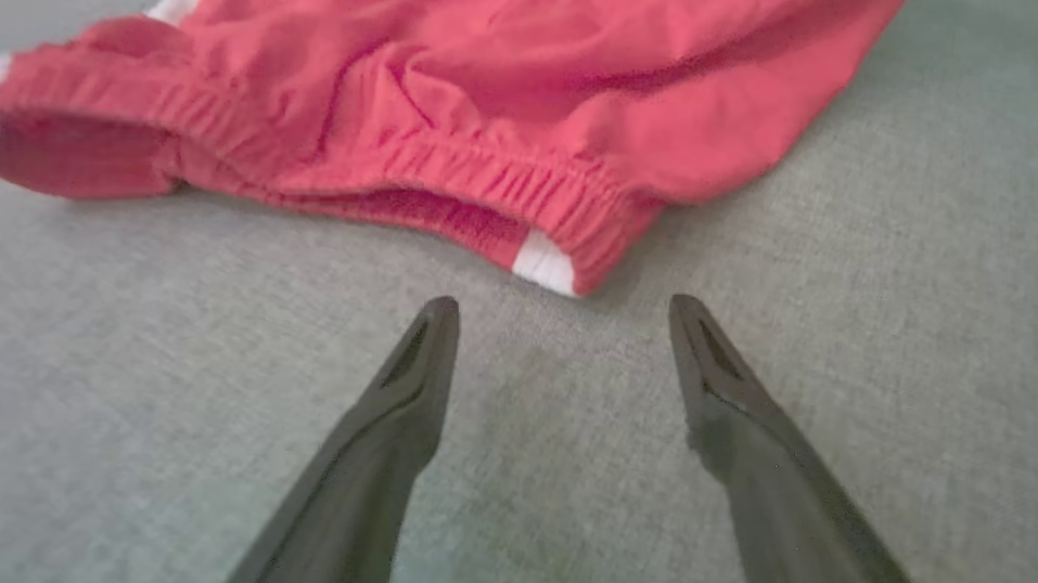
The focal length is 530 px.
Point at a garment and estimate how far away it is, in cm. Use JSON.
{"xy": [476, 188], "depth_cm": 12.0}
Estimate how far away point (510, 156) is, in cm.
12.2
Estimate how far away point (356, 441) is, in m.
0.072
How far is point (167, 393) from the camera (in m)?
0.116
